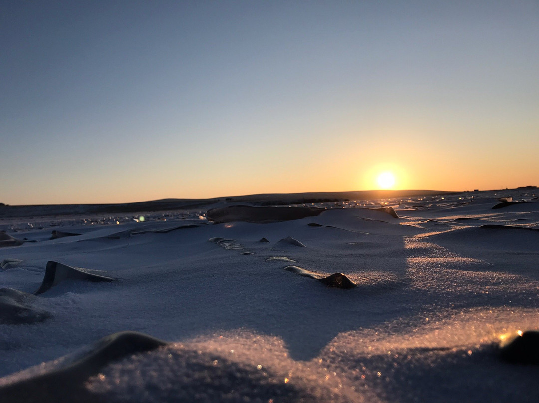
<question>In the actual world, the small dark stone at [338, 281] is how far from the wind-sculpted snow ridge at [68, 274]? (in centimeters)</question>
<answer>Approximately 56.5 cm</answer>
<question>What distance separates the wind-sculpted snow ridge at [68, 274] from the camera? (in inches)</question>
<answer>Approximately 44.8 in</answer>
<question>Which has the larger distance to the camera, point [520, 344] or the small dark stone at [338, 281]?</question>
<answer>The small dark stone at [338, 281]</answer>
